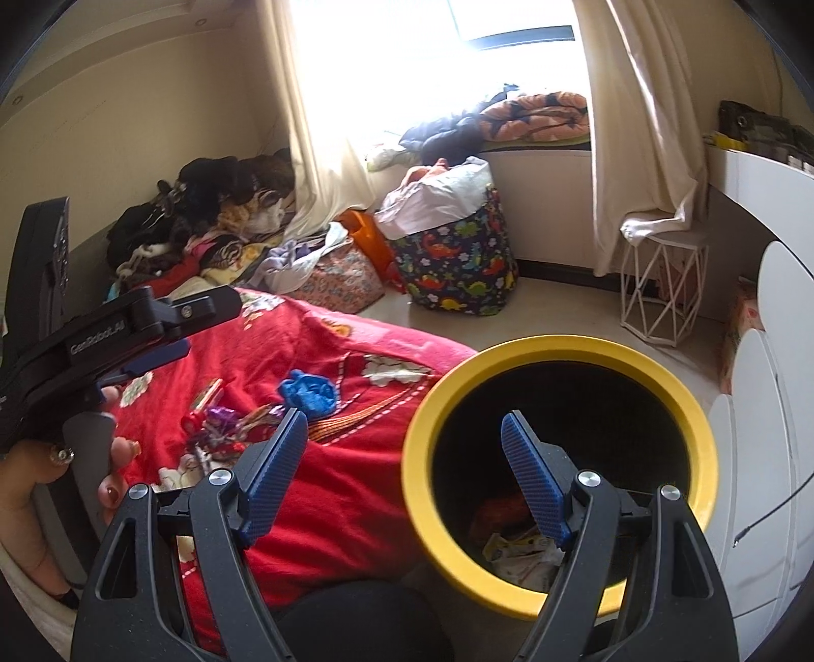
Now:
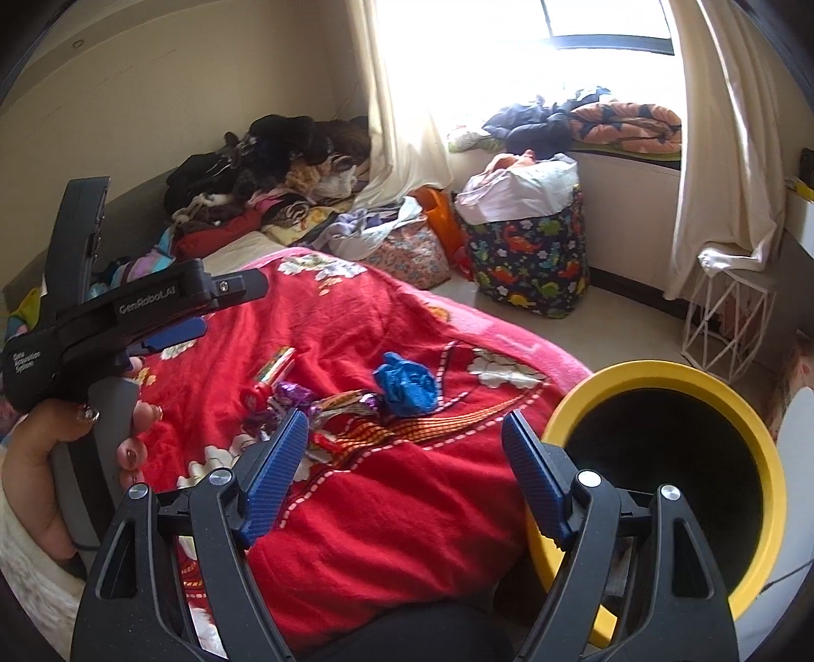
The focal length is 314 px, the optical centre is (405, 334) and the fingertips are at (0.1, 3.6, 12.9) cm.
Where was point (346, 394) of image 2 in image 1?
[259, 409]
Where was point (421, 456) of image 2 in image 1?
[318, 451]
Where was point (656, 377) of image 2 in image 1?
[547, 350]
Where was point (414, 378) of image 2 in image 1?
[314, 388]
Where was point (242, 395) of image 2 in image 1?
[182, 423]
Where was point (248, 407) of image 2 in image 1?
[188, 432]
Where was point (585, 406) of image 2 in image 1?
[462, 386]
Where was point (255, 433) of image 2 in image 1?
[194, 451]
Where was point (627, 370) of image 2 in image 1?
[510, 348]
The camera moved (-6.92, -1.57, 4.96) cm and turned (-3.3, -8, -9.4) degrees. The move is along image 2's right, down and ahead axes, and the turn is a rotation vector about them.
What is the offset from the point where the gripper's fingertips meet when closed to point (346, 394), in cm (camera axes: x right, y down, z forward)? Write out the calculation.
Match in image 1: (259, 409)
Lens distortion: too large to triangulate
Depth ≈ 28.2 cm
Right of the camera ≈ -5.5 cm
Down from the camera ≈ 5.5 cm
From the fingertips = (right, down, depth) - fingertips = (-5.5, 5.5, 28.2) - (0.1, 3.6, 12.9) = (-5.6, 1.9, 15.3) cm
Would the fingertips close on that exact spot? no
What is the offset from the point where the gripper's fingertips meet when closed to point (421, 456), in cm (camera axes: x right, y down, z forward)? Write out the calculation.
Match in image 1: (318, 451)
Lens distortion: too large to triangulate
Depth ≈ 23.0 cm
Right of the camera ≈ 1.2 cm
Down from the camera ≈ 9.5 cm
From the fingertips = (right, down, depth) - fingertips = (1.2, 9.5, 23.0) - (0.1, 3.6, 12.9) = (1.1, 5.9, 10.1) cm
Would the fingertips close on that exact spot? no
